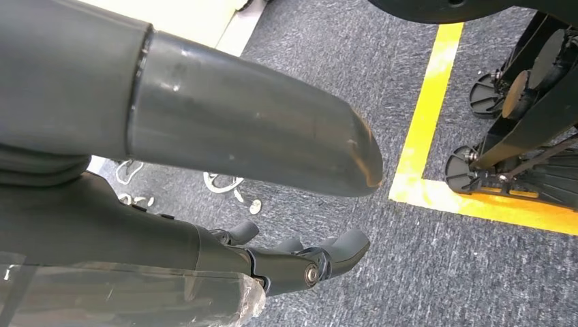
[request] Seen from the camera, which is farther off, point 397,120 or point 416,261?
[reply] Point 397,120
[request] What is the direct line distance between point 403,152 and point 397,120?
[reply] 8.5cm
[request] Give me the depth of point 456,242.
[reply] 49.9cm
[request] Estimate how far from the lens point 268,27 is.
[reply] 116.1cm
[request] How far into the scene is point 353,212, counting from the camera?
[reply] 63.7cm
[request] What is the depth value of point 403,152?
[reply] 61.8cm
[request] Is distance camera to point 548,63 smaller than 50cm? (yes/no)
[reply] Yes
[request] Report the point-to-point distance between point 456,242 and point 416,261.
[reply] 7.4cm
